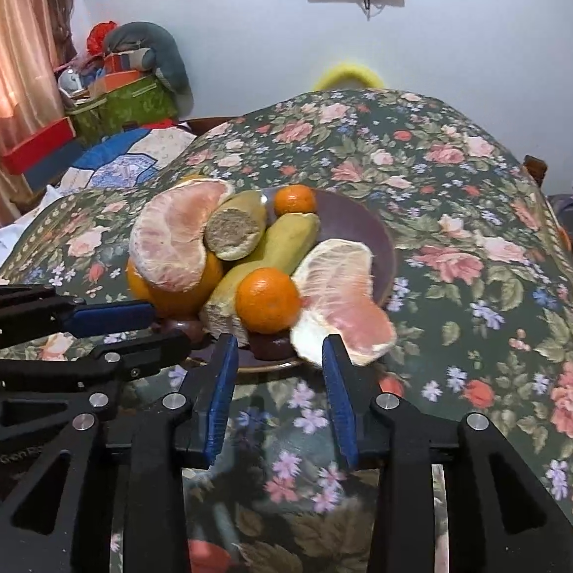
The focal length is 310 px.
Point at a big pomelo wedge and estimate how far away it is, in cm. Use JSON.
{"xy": [167, 235], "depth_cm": 16.1}
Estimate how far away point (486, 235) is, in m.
0.257
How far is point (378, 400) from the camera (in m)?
0.079
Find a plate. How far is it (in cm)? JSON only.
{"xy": [348, 219], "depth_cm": 24.5}
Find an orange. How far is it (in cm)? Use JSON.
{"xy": [268, 297], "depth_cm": 14.8}
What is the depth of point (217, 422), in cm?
7.4
